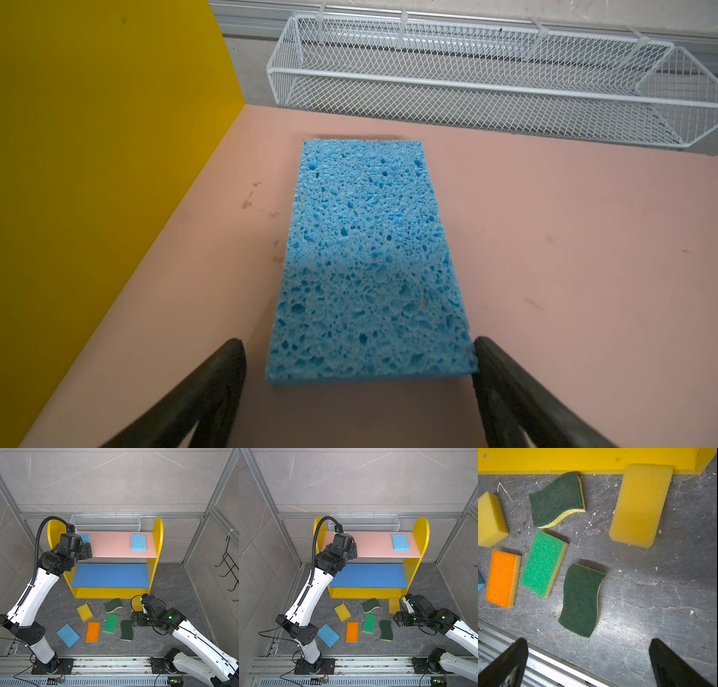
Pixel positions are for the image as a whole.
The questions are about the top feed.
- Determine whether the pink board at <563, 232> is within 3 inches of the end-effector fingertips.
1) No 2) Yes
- 1)
